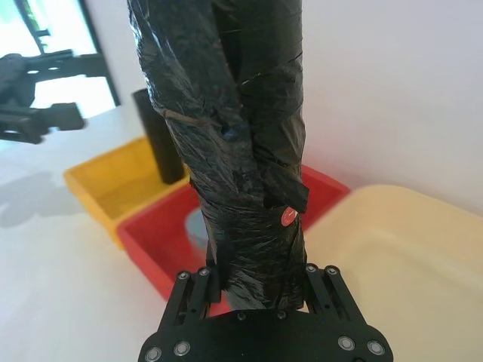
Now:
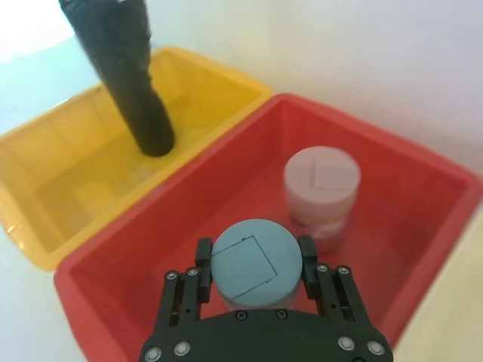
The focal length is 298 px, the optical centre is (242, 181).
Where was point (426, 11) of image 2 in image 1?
[340, 117]
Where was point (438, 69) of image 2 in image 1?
[351, 148]
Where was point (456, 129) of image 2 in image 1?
[366, 182]
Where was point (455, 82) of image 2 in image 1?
[360, 155]
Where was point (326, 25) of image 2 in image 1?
hidden
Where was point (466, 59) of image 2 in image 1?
[362, 143]
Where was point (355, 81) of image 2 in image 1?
[310, 153]
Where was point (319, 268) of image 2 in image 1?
on the gripper
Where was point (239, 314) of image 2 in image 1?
on the gripper
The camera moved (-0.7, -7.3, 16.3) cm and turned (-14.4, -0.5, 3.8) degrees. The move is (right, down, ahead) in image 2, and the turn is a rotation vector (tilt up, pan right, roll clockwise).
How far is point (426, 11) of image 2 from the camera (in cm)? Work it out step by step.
Same point in image 1: (340, 117)
Lens distortion: small
With the camera's turn undone = (340, 117) rotated by (14.4, 0.5, -3.8) degrees = (345, 25)
Disparity in x = 345 − 426 = -81 px
Pixels from centre = 345 − 242 = 103 px
Depth = (focal length × move right − pixels from centre × move ahead) ÷ disparity = (298 × (-0.7) − 103 × 16.3) ÷ (-81) = (-208.6 − 1678.9) ÷ (-81) = -1887.5 ÷ (-81) = 23.3 cm
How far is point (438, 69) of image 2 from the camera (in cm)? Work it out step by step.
Same point in image 1: (351, 148)
Lens distortion: small
With the camera's turn undone = (351, 148) rotated by (14.4, 0.5, -3.8) degrees = (356, 60)
Disparity in x = 356 − 438 = -82 px
Pixels from centre = 356 − 242 = 114 px
Depth = (focal length × move right − pixels from centre × move ahead) ÷ disparity = (298 × (-0.7) − 114 × 16.3) ÷ (-82) = (-208.6 − 1858.2) ÷ (-82) = -2066.8 ÷ (-82) = 25.2 cm
